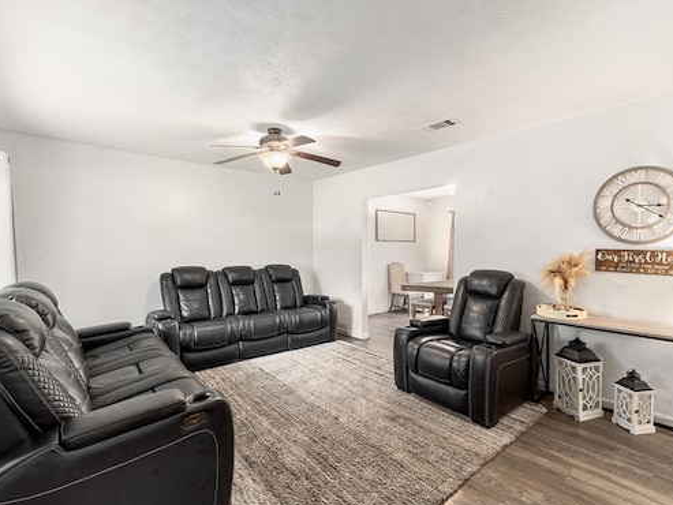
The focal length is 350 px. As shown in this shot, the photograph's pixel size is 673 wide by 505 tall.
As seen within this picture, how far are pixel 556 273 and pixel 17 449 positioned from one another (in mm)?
3444

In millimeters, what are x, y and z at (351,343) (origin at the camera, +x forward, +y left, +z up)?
(5054, -249, -1311)

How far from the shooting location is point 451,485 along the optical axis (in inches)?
77.9

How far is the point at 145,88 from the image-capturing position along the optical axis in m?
2.64

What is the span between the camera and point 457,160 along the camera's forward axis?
3.84 metres

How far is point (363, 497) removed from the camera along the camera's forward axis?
1.93m

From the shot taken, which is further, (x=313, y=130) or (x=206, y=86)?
(x=313, y=130)

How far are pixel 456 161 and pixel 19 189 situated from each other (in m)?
4.74

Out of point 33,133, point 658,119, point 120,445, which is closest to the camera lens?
point 120,445

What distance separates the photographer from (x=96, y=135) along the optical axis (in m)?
3.92

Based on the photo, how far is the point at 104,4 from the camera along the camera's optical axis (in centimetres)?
173

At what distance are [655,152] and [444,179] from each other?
193 cm

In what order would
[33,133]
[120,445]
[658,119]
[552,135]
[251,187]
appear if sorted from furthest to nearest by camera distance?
1. [251,187]
2. [33,133]
3. [552,135]
4. [658,119]
5. [120,445]

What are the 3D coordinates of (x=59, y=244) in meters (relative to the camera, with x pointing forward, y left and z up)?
(4.17, 3.07, 0.09)

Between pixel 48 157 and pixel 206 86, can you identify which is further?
pixel 48 157

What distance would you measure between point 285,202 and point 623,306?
15.5 ft

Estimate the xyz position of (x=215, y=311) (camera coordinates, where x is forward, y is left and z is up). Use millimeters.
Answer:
(4672, 1541, -764)

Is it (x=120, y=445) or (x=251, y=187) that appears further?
(x=251, y=187)

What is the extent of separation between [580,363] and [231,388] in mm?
3132

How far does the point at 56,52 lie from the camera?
2205 millimetres

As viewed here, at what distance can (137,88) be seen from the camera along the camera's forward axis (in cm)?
265

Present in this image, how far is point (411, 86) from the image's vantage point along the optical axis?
2.45 m

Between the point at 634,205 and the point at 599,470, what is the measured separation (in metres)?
1.98
